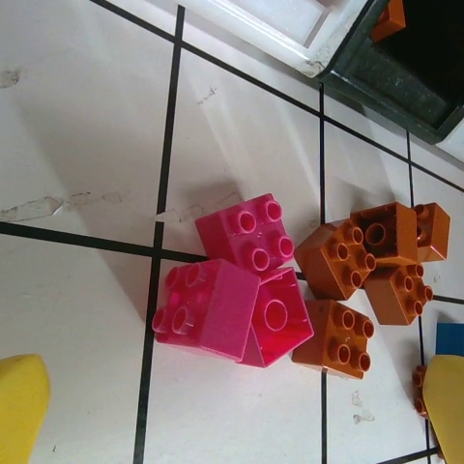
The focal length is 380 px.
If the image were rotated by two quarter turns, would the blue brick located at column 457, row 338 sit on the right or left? left
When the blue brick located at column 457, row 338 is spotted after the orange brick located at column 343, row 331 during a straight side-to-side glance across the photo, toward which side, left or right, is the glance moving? right
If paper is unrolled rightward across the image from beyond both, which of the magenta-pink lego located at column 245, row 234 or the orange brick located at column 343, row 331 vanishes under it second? the orange brick
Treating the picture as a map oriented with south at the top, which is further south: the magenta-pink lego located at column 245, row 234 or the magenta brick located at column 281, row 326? the magenta-pink lego
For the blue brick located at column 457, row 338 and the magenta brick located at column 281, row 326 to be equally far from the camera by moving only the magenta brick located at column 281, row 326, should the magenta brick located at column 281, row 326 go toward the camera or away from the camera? away from the camera
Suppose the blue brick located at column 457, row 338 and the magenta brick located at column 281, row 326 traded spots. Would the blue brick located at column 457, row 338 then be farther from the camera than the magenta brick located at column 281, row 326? no
